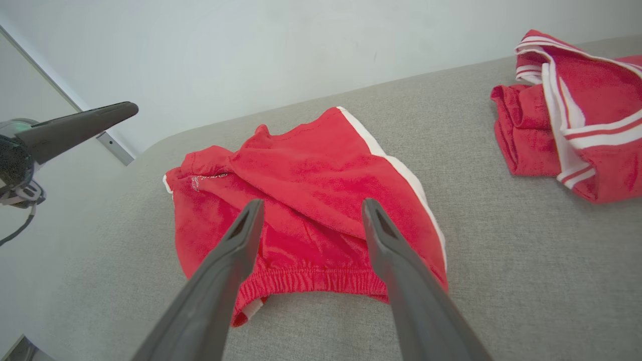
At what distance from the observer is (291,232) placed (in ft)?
0.636

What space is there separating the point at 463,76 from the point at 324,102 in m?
0.208

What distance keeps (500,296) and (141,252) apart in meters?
0.359

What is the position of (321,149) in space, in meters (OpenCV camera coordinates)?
(0.002, -0.034, 0.288)

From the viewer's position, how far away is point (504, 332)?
0.133 meters

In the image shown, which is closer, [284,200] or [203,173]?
[284,200]

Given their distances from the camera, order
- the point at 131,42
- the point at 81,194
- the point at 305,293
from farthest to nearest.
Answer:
the point at 81,194 → the point at 131,42 → the point at 305,293

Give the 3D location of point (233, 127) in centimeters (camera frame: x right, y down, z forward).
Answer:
(-16.5, -9.9, 47.5)

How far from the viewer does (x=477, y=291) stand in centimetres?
15.0

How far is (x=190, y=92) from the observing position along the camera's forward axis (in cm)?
72.9

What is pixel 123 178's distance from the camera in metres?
0.504

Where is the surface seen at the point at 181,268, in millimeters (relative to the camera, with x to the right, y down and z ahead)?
(-141, 92, 251)

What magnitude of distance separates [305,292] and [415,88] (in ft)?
0.992

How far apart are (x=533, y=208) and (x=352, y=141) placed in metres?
0.168

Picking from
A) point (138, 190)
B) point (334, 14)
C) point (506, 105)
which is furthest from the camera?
point (334, 14)

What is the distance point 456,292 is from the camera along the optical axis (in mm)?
153

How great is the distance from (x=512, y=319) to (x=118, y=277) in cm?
38.2

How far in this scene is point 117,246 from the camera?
326mm

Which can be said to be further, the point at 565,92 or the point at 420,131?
the point at 420,131

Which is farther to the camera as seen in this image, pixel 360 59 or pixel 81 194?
pixel 81 194

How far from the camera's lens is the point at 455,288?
155 mm

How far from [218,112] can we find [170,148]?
0.892 feet

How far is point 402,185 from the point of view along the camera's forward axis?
19.4 cm
